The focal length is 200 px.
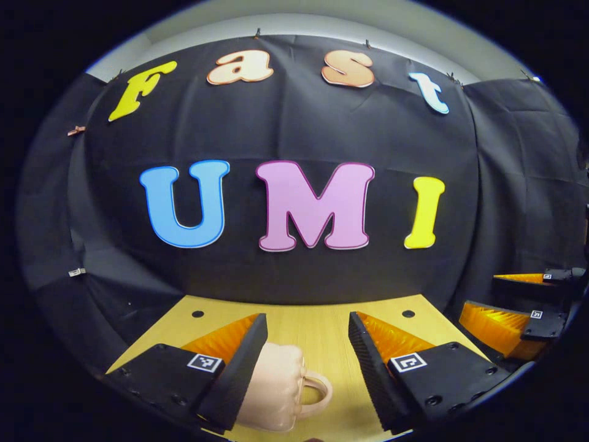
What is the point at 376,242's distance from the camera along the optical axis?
0.483 metres

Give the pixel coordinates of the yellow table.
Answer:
[315,329]

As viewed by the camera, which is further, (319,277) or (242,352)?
(319,277)

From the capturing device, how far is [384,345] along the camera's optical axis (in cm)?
7.6

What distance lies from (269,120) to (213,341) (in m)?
0.462

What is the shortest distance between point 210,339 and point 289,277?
17.56 inches

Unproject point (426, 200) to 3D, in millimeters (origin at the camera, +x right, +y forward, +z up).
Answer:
(356, 446, 66)

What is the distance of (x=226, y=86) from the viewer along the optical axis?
1.225ft

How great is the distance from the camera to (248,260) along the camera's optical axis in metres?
0.507

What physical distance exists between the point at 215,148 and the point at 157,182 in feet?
0.661

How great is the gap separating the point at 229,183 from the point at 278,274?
0.984 feet

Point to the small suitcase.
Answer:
(274, 393)

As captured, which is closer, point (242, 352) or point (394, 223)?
point (242, 352)

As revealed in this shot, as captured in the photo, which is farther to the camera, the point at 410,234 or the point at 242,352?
the point at 410,234

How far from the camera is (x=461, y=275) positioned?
499mm

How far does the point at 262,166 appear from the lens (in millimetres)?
428

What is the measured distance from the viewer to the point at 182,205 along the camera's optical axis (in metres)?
0.462

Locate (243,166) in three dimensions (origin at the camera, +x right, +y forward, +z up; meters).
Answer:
(-0.121, 0.432, 0.145)

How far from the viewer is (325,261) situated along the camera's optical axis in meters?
0.502
